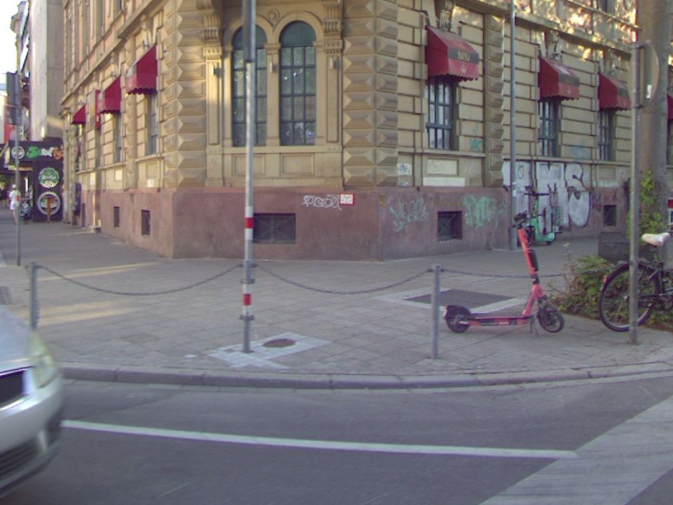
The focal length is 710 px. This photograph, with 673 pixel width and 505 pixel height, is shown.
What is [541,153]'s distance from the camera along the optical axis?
699 inches

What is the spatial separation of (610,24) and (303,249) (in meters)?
12.7

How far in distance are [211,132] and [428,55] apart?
4.50 metres

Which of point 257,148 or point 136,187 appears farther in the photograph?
point 136,187

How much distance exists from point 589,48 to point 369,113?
963cm

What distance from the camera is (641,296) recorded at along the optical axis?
7.60 metres

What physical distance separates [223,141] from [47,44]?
68.0 ft

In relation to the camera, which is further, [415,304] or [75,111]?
[75,111]

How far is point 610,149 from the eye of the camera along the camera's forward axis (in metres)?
21.5

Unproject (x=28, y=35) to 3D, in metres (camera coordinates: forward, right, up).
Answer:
(39.18, -18.14, 12.27)

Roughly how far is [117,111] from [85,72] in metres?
4.26

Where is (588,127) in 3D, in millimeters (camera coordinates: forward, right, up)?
(20022, 6518, 3208)

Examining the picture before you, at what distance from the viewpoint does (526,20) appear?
1712cm

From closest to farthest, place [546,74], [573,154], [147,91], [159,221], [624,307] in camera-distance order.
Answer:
1. [624,307]
2. [159,221]
3. [147,91]
4. [546,74]
5. [573,154]

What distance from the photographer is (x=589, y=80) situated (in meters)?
19.9

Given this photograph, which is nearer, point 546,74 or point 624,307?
point 624,307

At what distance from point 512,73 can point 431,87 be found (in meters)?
3.03

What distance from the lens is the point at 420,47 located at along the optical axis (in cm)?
1398

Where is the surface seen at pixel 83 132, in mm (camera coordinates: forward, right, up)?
(25291, -9404, 4252)

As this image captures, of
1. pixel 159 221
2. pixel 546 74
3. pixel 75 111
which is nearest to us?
pixel 159 221

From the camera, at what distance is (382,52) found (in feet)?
42.3

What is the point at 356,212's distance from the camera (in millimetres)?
12997

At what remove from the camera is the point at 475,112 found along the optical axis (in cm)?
1558
